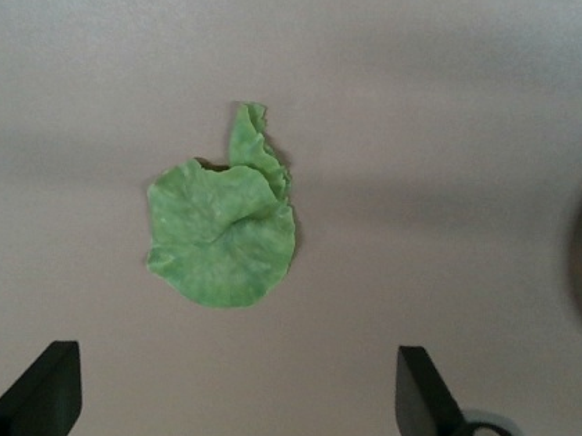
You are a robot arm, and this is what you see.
(1) Is the gripper to the left of the crinkled green lettuce near (223, 231) in the image? Return a boolean.
Solution: False
(2) The crinkled green lettuce near (223, 231) — depth? (in inches) Answer in a sentence.
Solution: The camera sees the crinkled green lettuce near (223, 231) at a depth of 14.2in.
